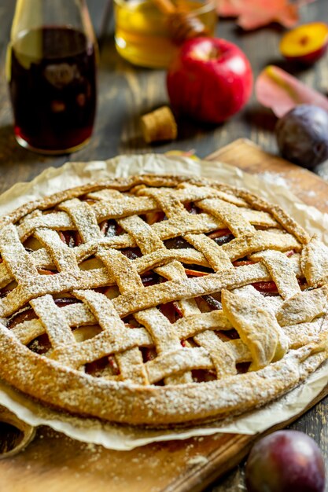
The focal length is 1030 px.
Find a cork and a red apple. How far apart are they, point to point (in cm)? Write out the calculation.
Cork: at (159, 125), depth ≈ 83.0 cm
Red apple: at (209, 79), depth ≈ 83.5 cm
Difference across the image ≈ 5.5 cm
Depth difference = 83.5 − 83.0 = 0.5 cm
Total distance = √(difference across the image² + depth difference²) = √(5.5² + 0.5²) = 5.5 cm
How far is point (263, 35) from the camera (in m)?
0.99
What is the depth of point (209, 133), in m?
0.86
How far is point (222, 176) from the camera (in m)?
0.77
